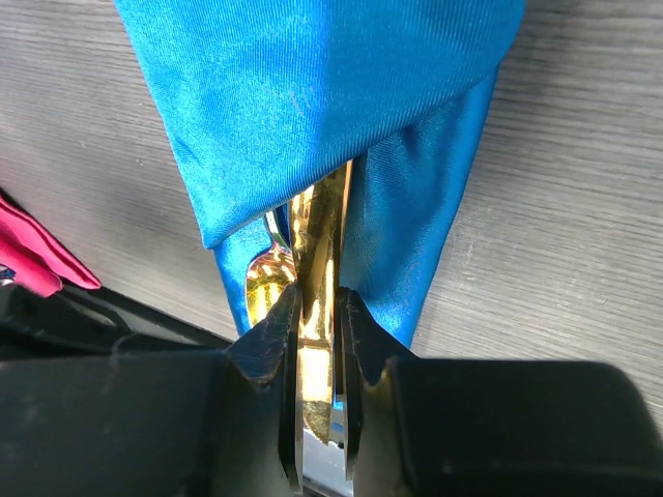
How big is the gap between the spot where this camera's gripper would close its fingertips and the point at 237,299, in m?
0.075

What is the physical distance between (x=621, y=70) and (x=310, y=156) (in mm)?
68

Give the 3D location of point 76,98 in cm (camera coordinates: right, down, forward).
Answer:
(-10.3, -6.0, 16.1)

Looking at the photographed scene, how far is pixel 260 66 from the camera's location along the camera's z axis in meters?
0.097

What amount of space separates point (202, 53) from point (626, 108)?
0.098 metres

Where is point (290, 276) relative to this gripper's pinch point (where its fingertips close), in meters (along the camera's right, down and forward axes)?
(-0.015, -0.006, 0.017)

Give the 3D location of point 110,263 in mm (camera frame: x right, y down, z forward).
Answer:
(-166, 11, 300)

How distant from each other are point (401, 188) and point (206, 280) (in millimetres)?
163

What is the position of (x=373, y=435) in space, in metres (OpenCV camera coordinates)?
(0.005, 0.024, 0.051)

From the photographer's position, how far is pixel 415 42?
0.264 feet

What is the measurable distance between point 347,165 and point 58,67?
0.404 feet

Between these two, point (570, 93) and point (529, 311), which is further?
point (529, 311)

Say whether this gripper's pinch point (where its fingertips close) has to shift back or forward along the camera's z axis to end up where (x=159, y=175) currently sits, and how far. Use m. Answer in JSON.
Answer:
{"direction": "forward", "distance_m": 0.028}

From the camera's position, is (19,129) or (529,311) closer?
(529,311)

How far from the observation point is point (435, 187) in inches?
4.39

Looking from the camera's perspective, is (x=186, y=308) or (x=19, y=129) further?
(x=186, y=308)

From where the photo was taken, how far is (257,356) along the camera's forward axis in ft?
0.270

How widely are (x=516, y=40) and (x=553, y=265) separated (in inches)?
2.66

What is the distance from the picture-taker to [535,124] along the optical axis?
0.299 feet

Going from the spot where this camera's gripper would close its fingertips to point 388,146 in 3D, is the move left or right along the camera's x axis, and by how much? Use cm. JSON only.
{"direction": "right", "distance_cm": 1.8}

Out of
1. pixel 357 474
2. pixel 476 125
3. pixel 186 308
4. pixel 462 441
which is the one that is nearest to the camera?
pixel 462 441

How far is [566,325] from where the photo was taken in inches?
5.40

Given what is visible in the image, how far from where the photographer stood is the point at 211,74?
105 millimetres

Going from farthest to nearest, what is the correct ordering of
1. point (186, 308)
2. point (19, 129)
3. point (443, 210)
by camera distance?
point (186, 308) > point (19, 129) > point (443, 210)

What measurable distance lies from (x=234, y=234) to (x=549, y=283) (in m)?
0.120

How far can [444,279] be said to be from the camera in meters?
0.146

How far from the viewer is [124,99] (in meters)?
0.148
